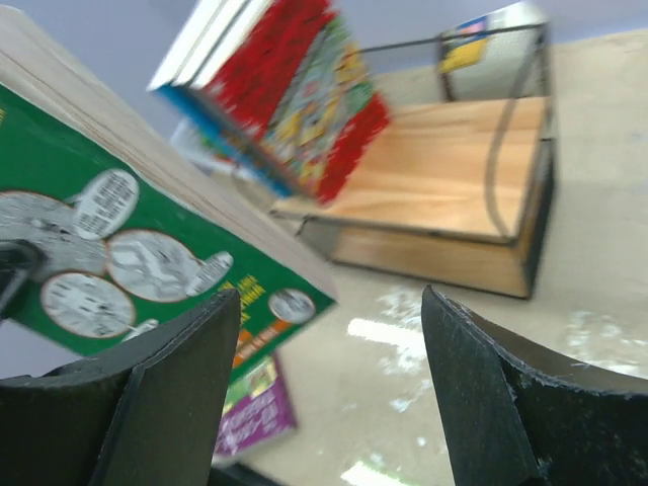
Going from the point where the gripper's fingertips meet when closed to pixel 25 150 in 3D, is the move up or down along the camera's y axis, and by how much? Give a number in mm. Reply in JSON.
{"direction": "up", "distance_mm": 57}

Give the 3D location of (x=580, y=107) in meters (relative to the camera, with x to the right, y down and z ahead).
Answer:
(0.339, -0.193, 0.537)

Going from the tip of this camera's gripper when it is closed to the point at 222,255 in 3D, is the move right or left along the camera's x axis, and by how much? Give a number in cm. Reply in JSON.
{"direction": "left", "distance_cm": 5.1}

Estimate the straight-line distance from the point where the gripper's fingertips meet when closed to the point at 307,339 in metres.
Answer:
0.463

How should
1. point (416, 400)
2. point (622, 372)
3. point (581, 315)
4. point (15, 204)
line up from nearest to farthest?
point (15, 204) < point (622, 372) < point (581, 315) < point (416, 400)

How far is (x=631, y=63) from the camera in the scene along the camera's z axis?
52.7 centimetres

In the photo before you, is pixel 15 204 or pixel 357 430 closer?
pixel 15 204

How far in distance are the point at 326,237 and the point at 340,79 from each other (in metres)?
0.299

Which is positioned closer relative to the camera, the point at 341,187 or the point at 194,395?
the point at 194,395

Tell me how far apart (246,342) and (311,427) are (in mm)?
363

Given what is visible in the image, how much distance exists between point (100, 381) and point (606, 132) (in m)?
0.615

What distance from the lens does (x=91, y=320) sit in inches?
8.21

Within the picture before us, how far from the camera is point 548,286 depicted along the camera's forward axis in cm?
46.6

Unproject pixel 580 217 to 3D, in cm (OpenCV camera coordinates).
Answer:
(30.2, -3.9, 47.9)

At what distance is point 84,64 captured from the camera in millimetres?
693

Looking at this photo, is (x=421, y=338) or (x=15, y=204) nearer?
(x=15, y=204)

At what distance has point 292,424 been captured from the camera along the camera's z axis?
53.6 centimetres

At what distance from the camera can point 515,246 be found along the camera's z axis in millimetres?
344

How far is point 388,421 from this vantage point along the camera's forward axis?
1.611 ft

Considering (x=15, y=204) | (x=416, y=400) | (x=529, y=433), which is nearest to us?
(x=529, y=433)

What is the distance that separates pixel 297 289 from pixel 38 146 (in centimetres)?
12.6

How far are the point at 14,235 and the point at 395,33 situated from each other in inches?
26.12

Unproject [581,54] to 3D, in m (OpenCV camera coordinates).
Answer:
(0.361, -0.282, 0.568)

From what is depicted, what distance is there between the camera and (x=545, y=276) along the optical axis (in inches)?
18.58

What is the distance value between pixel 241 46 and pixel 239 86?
0.030 m

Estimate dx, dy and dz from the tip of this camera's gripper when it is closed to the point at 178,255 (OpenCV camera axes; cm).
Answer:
(-7.2, -1.5, 4.0)

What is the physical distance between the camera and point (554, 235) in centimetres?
48.6
